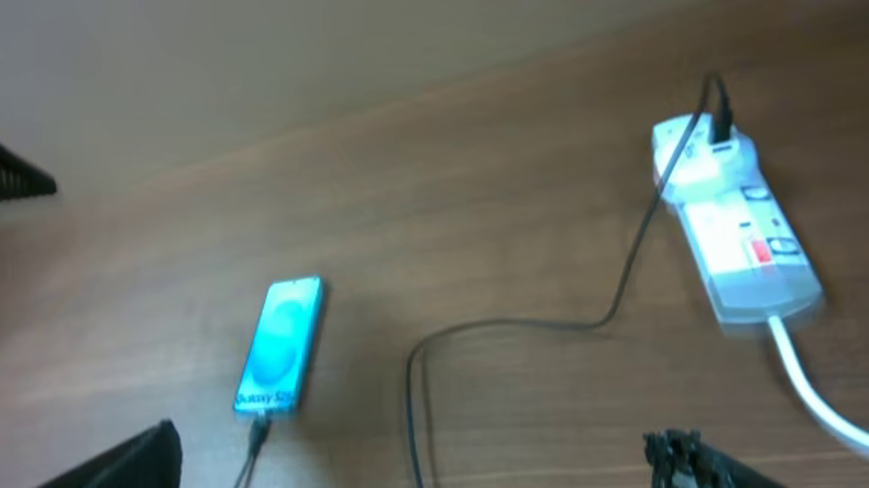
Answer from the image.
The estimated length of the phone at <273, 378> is 14.4 cm.
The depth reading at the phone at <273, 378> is 46.7 cm.
